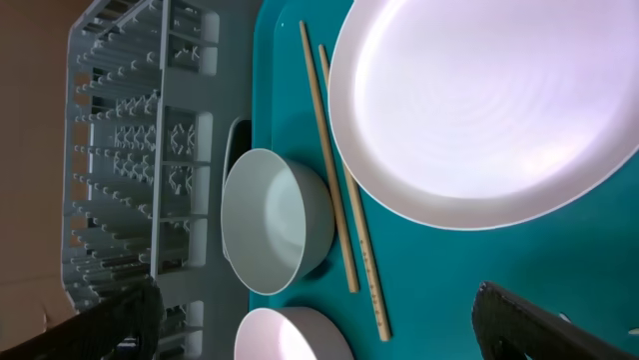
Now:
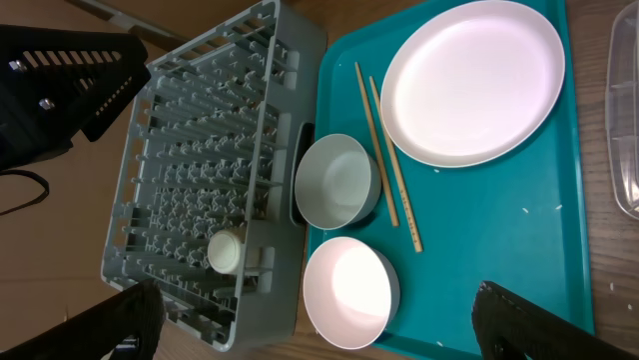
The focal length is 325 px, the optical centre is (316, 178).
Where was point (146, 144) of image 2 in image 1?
[91, 131]
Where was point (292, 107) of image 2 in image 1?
[213, 103]
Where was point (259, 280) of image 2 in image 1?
[186, 342]
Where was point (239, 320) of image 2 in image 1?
out of view
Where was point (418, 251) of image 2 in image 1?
[384, 339]
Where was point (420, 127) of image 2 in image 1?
[390, 140]
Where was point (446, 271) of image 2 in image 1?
out of view
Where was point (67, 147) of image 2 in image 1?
moved
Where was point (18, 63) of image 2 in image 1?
out of view
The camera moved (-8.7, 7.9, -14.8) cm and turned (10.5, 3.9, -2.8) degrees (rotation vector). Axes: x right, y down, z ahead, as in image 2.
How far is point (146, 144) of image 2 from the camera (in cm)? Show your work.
In image 1: (91, 131)
Lens distortion: small
With the camera's turn undone = (91, 131) rotated by (-10.5, -3.9, 2.8) degrees = (61, 178)
Parallax in x = 61 - 146 = -85 px
Pixels from centre = 61 - 316 = -255 px
Depth = (focal length · move right - pixels from centre · move ahead) / parallax = (325 · (-8.7) - (-255) · (-14.8)) / (-85) = (-2827.5 - 3774) / (-85) = -6601.5 / (-85) = 77.7 cm
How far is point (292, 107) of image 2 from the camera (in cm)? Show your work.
In image 1: (213, 103)
Lens distortion: small
With the camera's turn undone = (213, 103) rotated by (-10.5, -3.9, 2.8) degrees = (194, 157)
Parallax in x = 194 - 292 = -98 px
Pixels from centre = 194 - 316 = -122 px
Depth = (focal length · move right - pixels from centre · move ahead) / parallax = (325 · (-8.7) - (-122) · (-14.8)) / (-98) = (-2827.5 - 1805.6) / (-98) = -4633.1 / (-98) = 47.3 cm
